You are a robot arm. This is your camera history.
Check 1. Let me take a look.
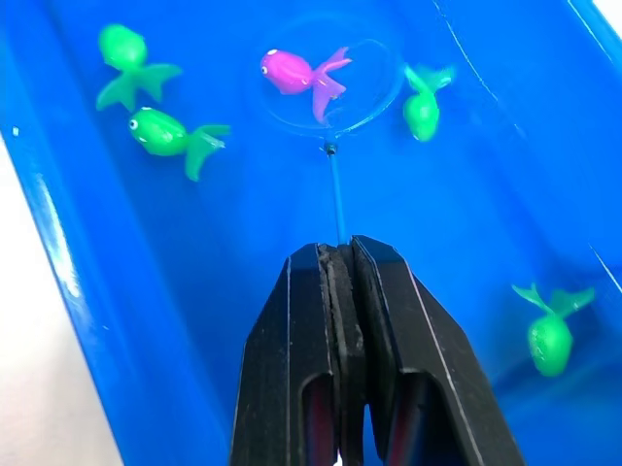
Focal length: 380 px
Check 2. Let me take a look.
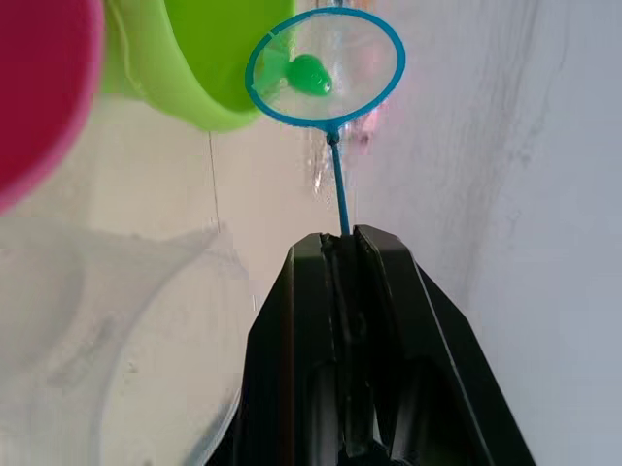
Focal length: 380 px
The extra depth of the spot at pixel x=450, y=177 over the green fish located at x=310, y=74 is 49 centimetres.
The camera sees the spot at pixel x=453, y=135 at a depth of 64 centimetres.
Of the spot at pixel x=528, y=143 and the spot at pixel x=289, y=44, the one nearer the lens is the spot at pixel x=289, y=44.
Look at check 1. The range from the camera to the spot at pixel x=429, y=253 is 16 centimetres.
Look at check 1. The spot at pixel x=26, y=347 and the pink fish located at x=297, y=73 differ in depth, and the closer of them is the spot at pixel x=26, y=347.
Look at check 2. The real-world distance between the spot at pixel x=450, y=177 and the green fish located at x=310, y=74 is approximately 55 centimetres.
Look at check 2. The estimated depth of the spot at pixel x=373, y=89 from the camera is 18 centimetres.
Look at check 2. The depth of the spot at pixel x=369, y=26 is 18 centimetres.
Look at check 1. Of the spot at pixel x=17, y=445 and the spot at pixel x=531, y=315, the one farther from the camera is the spot at pixel x=531, y=315.
